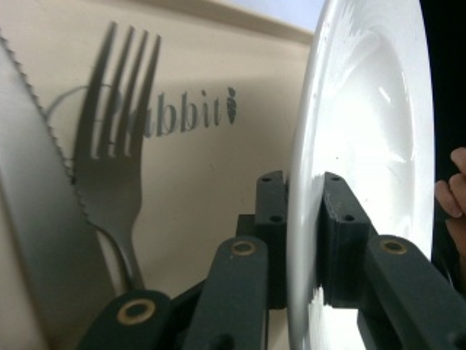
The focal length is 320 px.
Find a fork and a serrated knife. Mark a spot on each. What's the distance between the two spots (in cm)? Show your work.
Fork: pixel (108, 164), depth ~ 10.8 cm
Serrated knife: pixel (63, 261), depth ~ 9.0 cm
Gap in the image plane ~ 2.9 cm
Depth gap = 10.8 - 9.0 = 1.8 cm
Total distance = sqrt(gap in the image plane**2 + depth gap**2) = sqrt(2.9**2 + 1.8**2) = 3.4 cm
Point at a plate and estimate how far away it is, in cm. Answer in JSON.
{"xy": [363, 137], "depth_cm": 18.1}
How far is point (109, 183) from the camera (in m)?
0.107
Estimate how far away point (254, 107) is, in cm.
19.1
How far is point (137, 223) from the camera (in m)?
0.115
